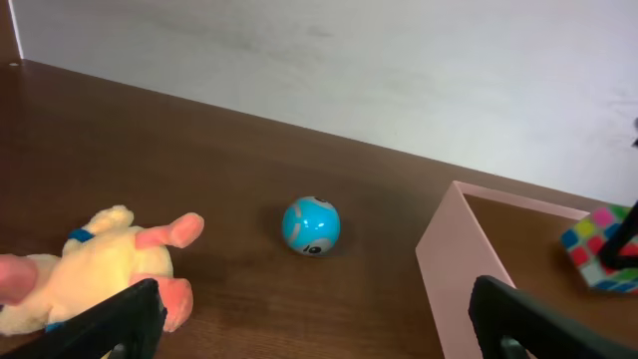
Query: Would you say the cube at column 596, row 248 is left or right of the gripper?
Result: From what I can see, right.
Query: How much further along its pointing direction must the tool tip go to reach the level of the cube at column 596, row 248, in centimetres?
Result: It's 16.4 centimetres.
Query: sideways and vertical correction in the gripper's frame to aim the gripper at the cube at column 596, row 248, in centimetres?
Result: Move 25.2 centimetres right and 11.2 centimetres down.
